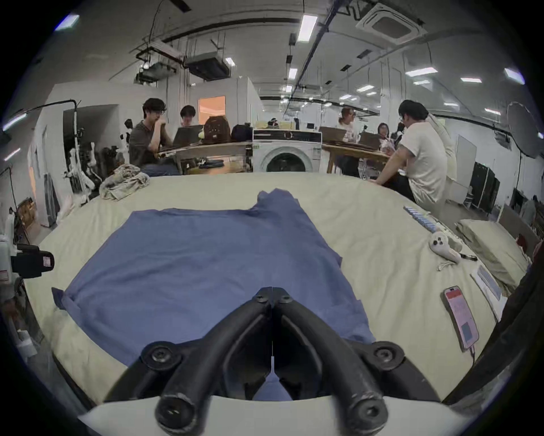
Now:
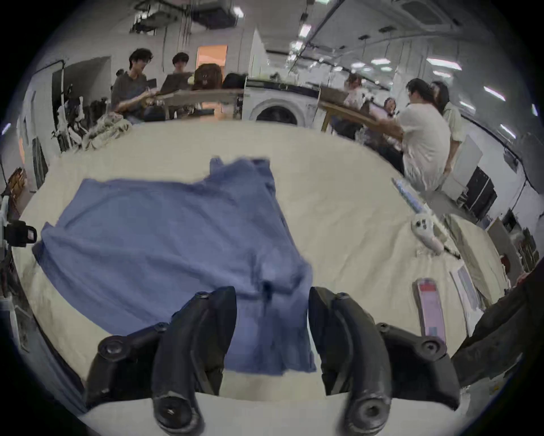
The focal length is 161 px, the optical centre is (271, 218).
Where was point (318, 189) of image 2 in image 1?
[347, 232]
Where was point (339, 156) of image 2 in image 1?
[354, 196]
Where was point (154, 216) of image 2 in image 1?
[208, 273]
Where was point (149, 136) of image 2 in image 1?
[172, 190]
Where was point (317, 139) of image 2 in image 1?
[331, 183]
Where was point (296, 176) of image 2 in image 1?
[326, 223]
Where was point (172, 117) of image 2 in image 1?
[184, 169]
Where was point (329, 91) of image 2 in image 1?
[328, 131]
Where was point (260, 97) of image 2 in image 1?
[269, 147]
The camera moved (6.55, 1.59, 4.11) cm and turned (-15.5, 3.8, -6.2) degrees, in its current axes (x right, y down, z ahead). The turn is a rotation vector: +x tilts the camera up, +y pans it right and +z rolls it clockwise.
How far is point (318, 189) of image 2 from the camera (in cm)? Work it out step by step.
Match in image 1: (347, 232)
Lens distortion: too large to triangulate
Estimated depth ≈ 36.8 cm
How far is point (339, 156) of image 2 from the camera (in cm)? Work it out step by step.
Match in image 1: (354, 196)
Lens distortion: too large to triangulate
Estimated depth ≈ 56.3 cm
